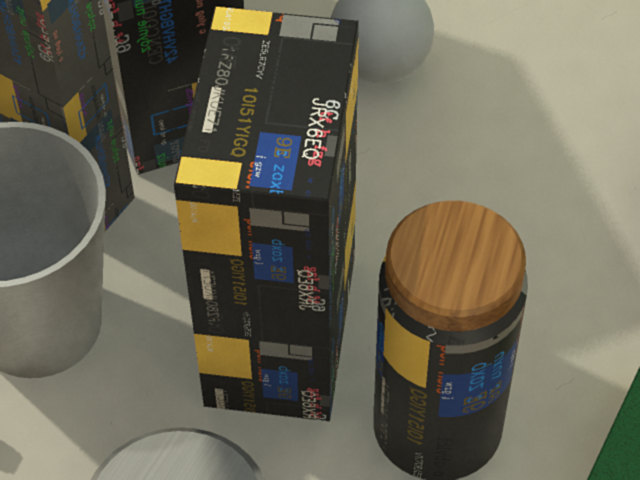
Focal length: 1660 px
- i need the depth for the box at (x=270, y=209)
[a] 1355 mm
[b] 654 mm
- b
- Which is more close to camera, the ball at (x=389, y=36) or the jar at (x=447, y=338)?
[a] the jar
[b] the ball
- a
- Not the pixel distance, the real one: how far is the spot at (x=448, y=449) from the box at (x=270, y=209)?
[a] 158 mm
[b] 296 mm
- a
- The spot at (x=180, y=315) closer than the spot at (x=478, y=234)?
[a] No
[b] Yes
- a
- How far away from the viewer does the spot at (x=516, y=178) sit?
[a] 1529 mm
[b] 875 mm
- b
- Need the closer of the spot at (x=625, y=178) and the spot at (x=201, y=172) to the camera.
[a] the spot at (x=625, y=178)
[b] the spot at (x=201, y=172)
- b
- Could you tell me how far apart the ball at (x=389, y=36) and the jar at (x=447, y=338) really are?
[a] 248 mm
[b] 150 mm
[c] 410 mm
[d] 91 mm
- a
